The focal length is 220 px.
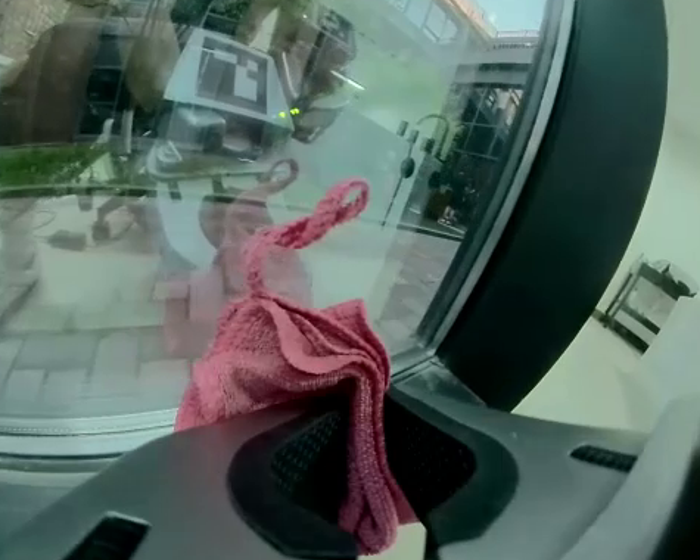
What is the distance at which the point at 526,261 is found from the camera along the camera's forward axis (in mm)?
156

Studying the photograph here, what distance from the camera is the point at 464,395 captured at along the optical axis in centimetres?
18.4

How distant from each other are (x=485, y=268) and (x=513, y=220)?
50 millimetres

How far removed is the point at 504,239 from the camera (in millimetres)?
169

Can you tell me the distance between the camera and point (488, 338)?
7.11 inches

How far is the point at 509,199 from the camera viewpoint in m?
0.161

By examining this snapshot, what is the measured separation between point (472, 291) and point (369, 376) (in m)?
0.152

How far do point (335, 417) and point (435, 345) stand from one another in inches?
6.77

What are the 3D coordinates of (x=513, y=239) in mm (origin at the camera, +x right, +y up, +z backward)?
(141, 36, -163)

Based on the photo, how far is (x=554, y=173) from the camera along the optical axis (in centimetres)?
13.1

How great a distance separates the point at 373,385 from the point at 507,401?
0.547ft

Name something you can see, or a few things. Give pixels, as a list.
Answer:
- glass (98, 201)
- cloth (286, 364)

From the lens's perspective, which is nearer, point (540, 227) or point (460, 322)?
point (540, 227)

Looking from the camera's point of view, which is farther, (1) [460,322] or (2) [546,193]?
(1) [460,322]

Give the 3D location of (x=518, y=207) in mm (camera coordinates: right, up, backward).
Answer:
(144, 64, -158)

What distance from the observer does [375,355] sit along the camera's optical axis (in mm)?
93

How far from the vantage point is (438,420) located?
0.207 feet
